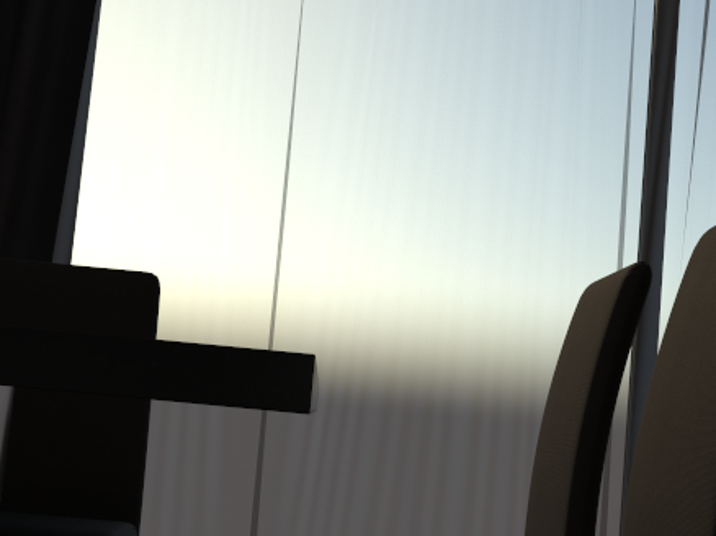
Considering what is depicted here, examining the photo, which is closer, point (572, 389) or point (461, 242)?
point (572, 389)

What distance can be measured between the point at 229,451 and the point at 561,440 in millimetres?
2546

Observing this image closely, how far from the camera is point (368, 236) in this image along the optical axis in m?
4.53

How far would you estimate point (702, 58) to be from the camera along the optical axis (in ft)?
15.3

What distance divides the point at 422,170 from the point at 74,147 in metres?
1.09

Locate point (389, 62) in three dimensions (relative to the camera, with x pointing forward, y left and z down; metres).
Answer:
(4.59, -0.10, -0.66)

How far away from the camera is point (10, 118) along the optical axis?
4.23 meters

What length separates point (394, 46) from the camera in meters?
4.61

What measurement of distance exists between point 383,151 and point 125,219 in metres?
0.84

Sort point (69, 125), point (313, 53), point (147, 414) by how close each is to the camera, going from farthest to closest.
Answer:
1. point (313, 53)
2. point (69, 125)
3. point (147, 414)

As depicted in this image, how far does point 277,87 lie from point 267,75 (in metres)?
0.05

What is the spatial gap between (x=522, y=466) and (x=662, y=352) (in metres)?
3.06

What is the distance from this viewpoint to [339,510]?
14.7ft

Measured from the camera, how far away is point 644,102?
469 cm

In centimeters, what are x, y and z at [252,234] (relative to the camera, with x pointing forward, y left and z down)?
(449, 33, -11)

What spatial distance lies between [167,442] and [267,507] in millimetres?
368

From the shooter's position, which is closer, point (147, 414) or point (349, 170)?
point (147, 414)

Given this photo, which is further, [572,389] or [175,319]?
[175,319]

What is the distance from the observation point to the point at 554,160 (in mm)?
4647

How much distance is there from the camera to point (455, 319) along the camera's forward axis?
4600 mm

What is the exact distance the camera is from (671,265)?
15.1ft

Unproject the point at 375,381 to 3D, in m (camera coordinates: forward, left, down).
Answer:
(4.52, -0.05, 0.36)

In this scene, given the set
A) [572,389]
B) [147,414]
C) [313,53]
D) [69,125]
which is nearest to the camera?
[572,389]
